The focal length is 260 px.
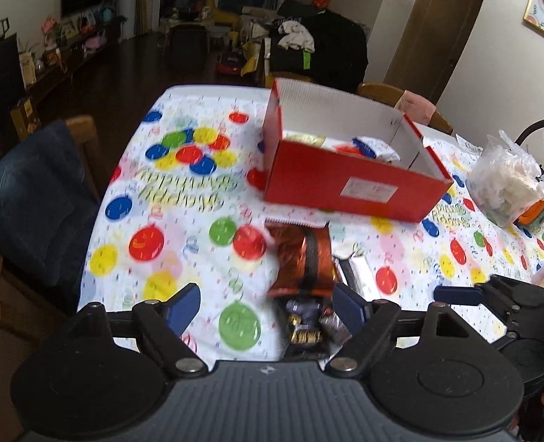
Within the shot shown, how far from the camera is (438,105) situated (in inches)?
45.73

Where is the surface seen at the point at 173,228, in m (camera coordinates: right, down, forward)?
(-0.123, 0.009, 0.312)

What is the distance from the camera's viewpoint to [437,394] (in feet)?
0.14

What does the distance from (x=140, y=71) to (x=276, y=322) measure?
2.94 m

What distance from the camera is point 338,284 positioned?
138 mm

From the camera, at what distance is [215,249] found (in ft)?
1.00

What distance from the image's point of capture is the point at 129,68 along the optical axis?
88.85 inches

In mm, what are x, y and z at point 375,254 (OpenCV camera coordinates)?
(147, 46, 351)

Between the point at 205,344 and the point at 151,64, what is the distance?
3135 mm

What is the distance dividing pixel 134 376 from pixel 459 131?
1496 mm

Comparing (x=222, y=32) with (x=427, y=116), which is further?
(x=222, y=32)

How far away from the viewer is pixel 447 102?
42.80 inches

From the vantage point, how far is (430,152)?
1.274 ft

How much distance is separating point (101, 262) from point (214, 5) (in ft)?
15.74

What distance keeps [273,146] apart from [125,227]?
0.22 m

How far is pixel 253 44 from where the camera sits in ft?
6.41

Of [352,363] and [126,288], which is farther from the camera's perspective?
[126,288]

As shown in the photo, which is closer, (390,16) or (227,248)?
(227,248)

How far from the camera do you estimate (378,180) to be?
1.083 ft

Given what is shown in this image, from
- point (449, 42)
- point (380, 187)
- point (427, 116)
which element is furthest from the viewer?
point (449, 42)

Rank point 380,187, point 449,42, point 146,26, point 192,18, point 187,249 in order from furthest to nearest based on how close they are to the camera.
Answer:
point 146,26
point 192,18
point 449,42
point 380,187
point 187,249

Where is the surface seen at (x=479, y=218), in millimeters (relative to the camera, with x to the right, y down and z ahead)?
(491, -7, 479)
